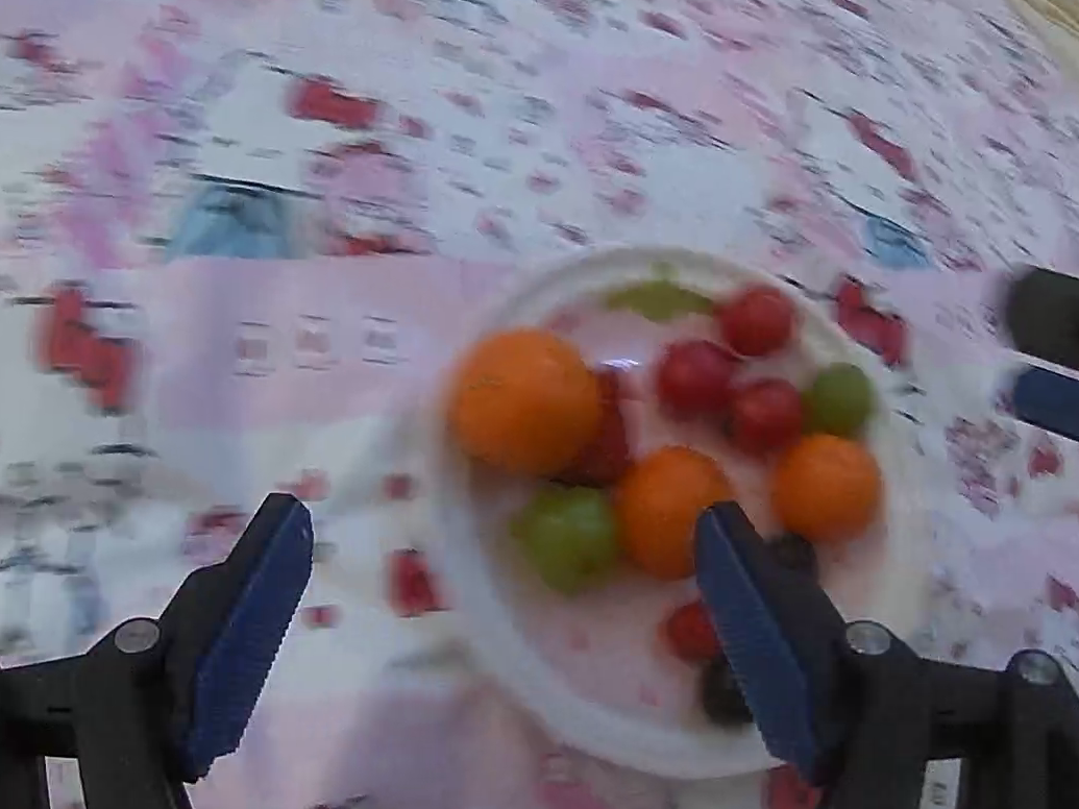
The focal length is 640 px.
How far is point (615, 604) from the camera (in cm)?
20.0
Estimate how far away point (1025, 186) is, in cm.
37.0
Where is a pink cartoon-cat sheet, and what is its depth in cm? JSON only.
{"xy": [157, 252], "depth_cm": 20.7}
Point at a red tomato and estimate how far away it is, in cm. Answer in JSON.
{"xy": [759, 318], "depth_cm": 24.3}
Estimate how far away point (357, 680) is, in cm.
16.2
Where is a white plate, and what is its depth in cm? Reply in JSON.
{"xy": [586, 662], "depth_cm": 18.5}
